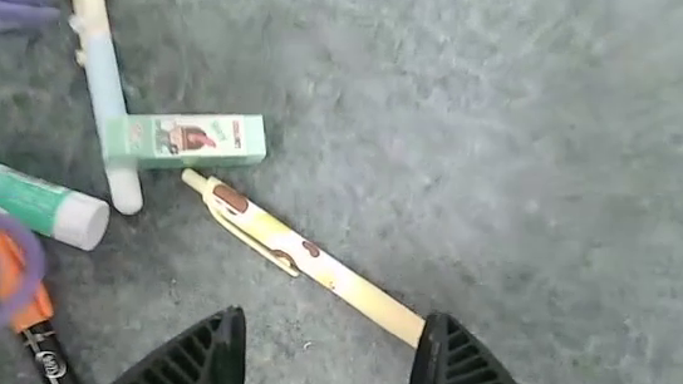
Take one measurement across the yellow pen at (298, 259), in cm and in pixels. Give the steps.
Physical size ~ 1.6 cm
Opposite edges: (289, 274), (311, 242)
Apparent size = sqrt((311 - 289)**2 + (274 - 242)**2) = 39 px
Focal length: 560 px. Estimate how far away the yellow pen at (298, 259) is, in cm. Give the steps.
Depth = focal length * physical size / apparent size = 560 * 1.6 / 39 = 23.0 cm
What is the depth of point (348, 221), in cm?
23.0
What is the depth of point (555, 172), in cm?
23.5
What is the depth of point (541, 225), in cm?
23.0
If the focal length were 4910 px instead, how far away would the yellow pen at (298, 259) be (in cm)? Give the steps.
Depth = focal length * physical size / apparent size = 4910 * 1.6 / 39 = 201.4 cm
